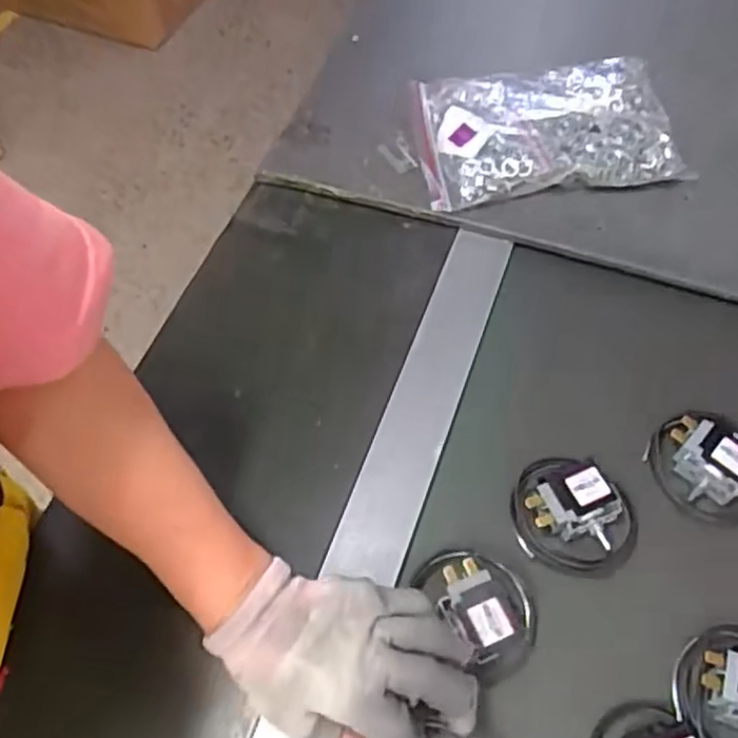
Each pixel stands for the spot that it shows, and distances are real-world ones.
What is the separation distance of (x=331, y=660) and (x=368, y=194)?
1.263 feet

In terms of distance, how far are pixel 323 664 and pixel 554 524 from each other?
18.2 centimetres

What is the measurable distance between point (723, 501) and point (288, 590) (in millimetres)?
301

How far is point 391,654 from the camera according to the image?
377mm

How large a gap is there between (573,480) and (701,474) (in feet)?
0.298

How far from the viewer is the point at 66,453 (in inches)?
14.34

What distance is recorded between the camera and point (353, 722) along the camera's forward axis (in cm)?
36.9

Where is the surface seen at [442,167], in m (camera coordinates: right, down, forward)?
(0.062, -0.167, 0.608)

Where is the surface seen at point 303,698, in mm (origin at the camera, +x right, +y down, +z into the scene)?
(-34, 174, 373)

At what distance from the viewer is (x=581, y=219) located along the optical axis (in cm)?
62.0

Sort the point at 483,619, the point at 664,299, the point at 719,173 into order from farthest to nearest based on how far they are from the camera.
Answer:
the point at 719,173
the point at 664,299
the point at 483,619

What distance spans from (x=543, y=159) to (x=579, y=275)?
0.337 ft

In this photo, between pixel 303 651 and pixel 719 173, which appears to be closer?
pixel 303 651

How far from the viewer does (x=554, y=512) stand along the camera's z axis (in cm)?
46.7

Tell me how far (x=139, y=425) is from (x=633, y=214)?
463 mm

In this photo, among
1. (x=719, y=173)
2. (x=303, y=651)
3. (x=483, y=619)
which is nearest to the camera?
(x=303, y=651)

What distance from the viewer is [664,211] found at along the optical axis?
0.630 m

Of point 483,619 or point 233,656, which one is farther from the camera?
point 483,619

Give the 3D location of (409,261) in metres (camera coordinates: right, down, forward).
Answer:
(0.036, -0.092, 0.628)

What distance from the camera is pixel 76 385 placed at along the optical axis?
35.8 centimetres

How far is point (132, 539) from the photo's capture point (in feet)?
1.251

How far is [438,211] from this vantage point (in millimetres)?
610

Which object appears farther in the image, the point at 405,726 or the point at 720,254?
the point at 720,254
